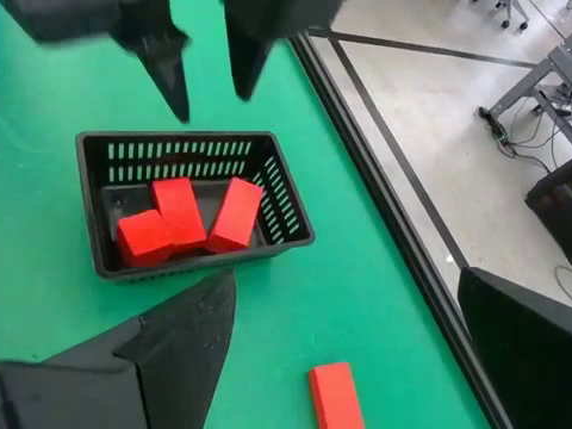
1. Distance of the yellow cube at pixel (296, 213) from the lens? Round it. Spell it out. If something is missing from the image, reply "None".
None
